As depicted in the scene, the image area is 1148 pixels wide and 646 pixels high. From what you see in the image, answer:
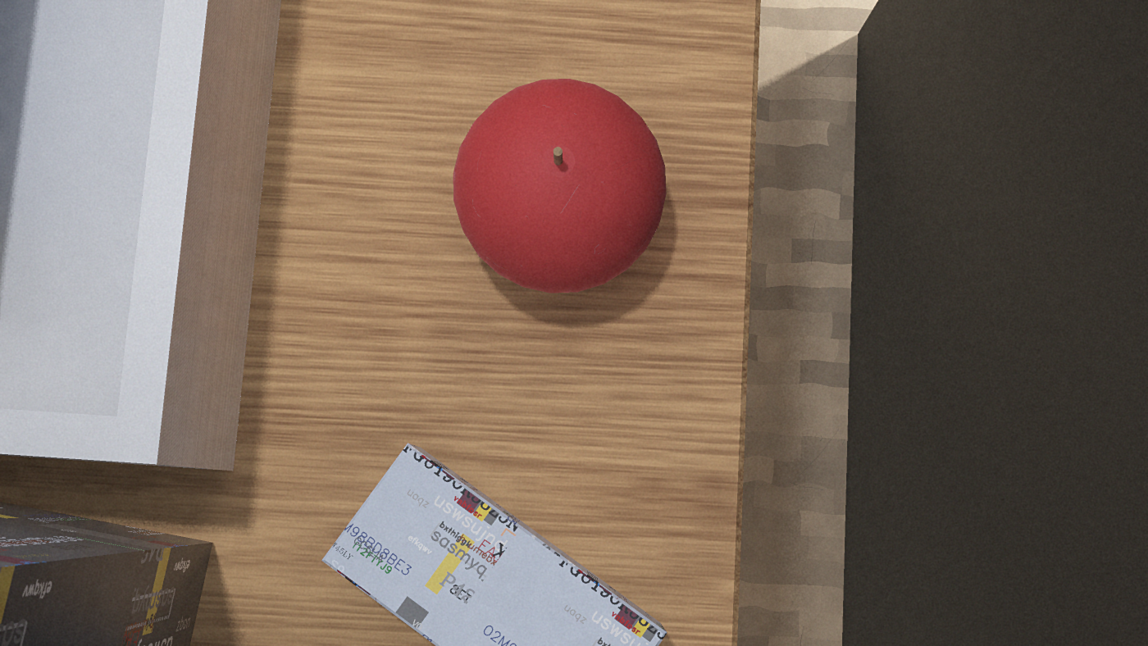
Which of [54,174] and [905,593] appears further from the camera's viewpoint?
[905,593]

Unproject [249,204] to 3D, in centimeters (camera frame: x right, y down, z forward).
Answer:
(-10.3, -3.8, 40.6)

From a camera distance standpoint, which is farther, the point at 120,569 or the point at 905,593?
the point at 905,593

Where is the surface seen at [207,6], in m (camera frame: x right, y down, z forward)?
(-0.100, -0.086, 0.350)

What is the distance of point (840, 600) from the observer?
1.23 m

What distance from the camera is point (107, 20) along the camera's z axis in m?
0.42

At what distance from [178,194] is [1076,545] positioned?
0.51 metres

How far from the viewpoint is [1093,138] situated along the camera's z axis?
2.214 feet

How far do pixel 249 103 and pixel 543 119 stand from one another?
0.325ft

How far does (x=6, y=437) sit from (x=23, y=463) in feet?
0.26

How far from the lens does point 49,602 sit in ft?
0.93

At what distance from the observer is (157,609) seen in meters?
0.36

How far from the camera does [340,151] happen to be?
1.383 feet

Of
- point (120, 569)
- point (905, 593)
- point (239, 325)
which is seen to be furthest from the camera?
point (905, 593)

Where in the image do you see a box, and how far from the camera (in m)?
(476, 568), 0.371 m

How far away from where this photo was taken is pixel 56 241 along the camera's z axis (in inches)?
16.32

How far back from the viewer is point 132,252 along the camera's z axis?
0.41 meters

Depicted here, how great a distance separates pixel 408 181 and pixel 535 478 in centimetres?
10.5
